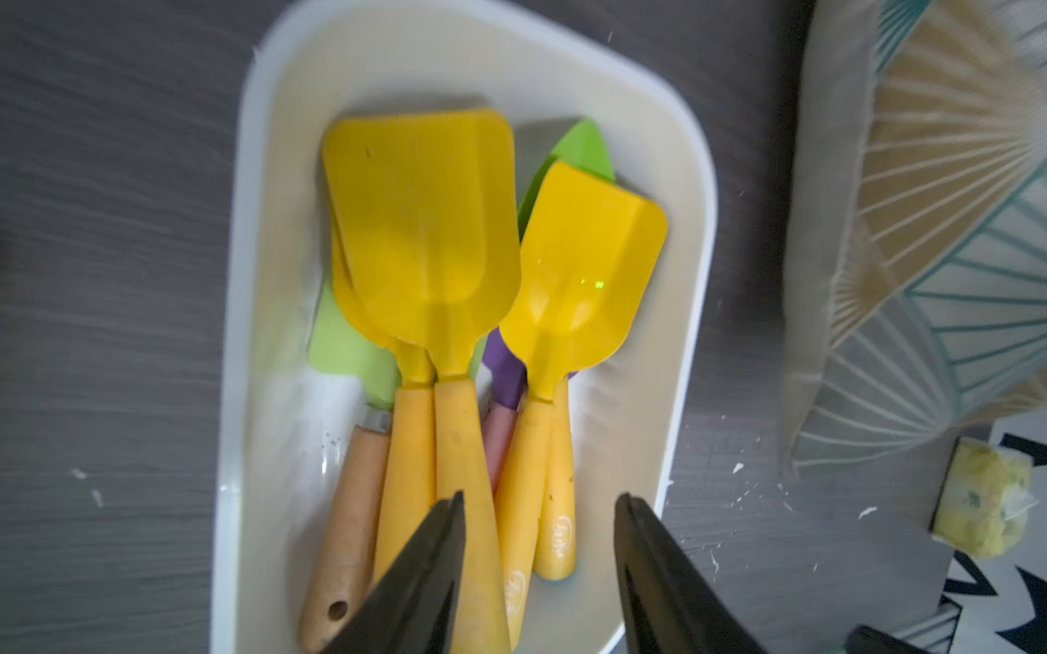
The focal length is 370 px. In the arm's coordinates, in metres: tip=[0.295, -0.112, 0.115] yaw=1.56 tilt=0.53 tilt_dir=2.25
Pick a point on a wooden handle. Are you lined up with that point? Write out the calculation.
Wooden handle: pixel (340, 582)
Going straight down, the gripper lands at: (475, 435)
Error right in the image ≈ -0.052 m
Error up in the image ≈ -0.054 m
Image right, in the arm's axes = (cos(yaw), sin(yaw)) = (cos(1.56), sin(1.56)) = (0.011, 1.000)
Image up, in the arm's axes = (-sin(yaw), cos(yaw)) = (-1.000, 0.011)
Move = error right × image right + error up × image up = -0.052 × (0.011, 1.000) + (-0.054) × (-1.000, 0.011) = (0.053, -0.053) m
New position = tip + move = (0.295, -0.112) + (0.053, -0.053) = (0.348, -0.165) m
Length of the move = √(0.053² + (-0.053)²) = 0.075 m
Lined up (within 0.02 m)? 0.075 ≥ 0.02, so no
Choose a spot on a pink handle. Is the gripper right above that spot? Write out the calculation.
Pink handle: pixel (499, 423)
Going straight down, the gripper lands at: (475, 435)
Error right in the image ≈ 0.018 m
Error up in the image ≈ -0.008 m (as if seen from straight overhead; perspective puts the point's pixel above the landing spot)
Image right, in the arm's axes = (cos(yaw), sin(yaw)) = (cos(1.56), sin(1.56)) = (0.011, 1.000)
Image up, in the arm's axes = (-sin(yaw), cos(yaw)) = (-1.000, 0.011)
Move = error right × image right + error up × image up = 0.018 × (0.011, 1.000) + (-0.008) × (-1.000, 0.011) = (0.008, 0.018) m
New position = tip + move = (0.295, -0.112) + (0.008, 0.018) = (0.303, -0.094) m
Length of the move = √(0.008² + 0.018²) = 0.01970 m
Lined up (within 0.02 m)? 0.01970 < 0.02, so yes
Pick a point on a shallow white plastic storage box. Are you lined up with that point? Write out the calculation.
Shallow white plastic storage box: pixel (281, 480)
Going straight down, the gripper lands at: (475, 435)
Error right in the image ≈ -0.073 m
Error up in the image ≈ -0.020 m
Image right, in the arm's axes = (cos(yaw), sin(yaw)) = (cos(1.56), sin(1.56)) = (0.011, 1.000)
Image up, in the arm's axes = (-sin(yaw), cos(yaw)) = (-1.000, 0.011)
Move = error right × image right + error up × image up = -0.073 × (0.011, 1.000) + (-0.020) × (-1.000, 0.011) = (0.019, -0.073) m
New position = tip + move = (0.295, -0.112) + (0.019, -0.073) = (0.314, -0.185) m
Length of the move = √(0.019² + (-0.073)²) = 0.075 m
Lined up (within 0.02 m)? 0.075 ≥ 0.02, so no
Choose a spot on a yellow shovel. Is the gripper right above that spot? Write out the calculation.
Yellow shovel: pixel (594, 237)
Going straight down, the gripper lands at: (475, 435)
Error right in the image ≈ 0.059 m
Error up in the image ≈ 0.073 m
Image right, in the arm's axes = (cos(yaw), sin(yaw)) = (cos(1.56), sin(1.56)) = (0.011, 1.000)
Image up, in the arm's axes = (-sin(yaw), cos(yaw)) = (-1.000, 0.011)
Move = error right × image right + error up × image up = 0.059 × (0.011, 1.000) + 0.073 × (-1.000, 0.011) = (-0.072, 0.060) m
New position = tip + move = (0.295, -0.112) + (-0.072, 0.060) = (0.223, -0.052) m
Length of the move = √((-0.072)² + 0.060²) = 0.094 m
Lined up (within 0.02 m)? 0.094 ≥ 0.02, so no
